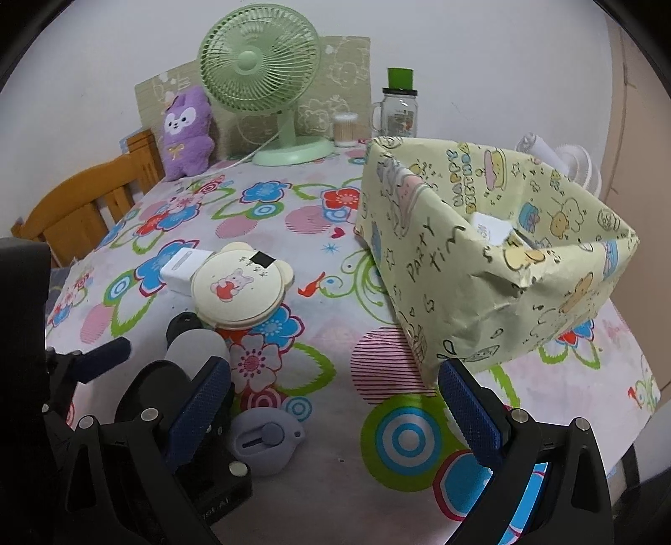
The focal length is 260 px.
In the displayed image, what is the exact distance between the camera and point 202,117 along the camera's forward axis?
0.420 m

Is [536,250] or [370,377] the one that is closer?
[536,250]

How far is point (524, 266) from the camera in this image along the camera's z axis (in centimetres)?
6.4

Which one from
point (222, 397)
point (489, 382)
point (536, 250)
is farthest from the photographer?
point (489, 382)

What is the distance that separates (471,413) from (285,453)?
90 mm

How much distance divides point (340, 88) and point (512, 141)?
0.551m

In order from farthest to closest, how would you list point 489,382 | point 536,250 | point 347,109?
1. point 347,109
2. point 489,382
3. point 536,250

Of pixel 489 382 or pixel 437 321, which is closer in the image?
pixel 437 321

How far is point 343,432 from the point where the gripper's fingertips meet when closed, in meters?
0.042

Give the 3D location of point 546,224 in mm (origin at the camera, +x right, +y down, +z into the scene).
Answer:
(215, -63, 189)

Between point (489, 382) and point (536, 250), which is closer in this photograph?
point (536, 250)

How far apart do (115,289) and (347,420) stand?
283 millimetres

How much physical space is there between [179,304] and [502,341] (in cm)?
23.4

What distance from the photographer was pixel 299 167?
426 mm

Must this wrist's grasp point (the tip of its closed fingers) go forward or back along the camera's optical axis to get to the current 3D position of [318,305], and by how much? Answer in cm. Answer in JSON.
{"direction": "forward", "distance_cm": 6.1}

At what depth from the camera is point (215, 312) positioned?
6.59 inches

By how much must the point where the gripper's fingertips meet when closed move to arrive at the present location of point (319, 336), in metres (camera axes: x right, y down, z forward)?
(-0.010, -0.004, 0.041)

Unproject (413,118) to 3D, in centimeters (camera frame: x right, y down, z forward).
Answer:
(16.1, -34.0, 41.9)

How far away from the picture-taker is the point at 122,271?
0.797 feet

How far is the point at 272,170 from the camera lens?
1.396ft

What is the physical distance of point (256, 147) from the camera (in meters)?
0.553

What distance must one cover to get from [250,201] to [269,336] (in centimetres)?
23.3

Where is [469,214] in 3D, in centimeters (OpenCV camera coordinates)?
(13.4, -7.2, 22.2)

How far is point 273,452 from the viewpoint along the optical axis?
0.108 m

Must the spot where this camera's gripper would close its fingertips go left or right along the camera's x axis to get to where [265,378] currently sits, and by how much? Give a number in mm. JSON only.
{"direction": "left", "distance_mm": 43}

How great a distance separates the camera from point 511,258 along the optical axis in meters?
0.067

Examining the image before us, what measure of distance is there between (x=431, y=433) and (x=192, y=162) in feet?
1.981
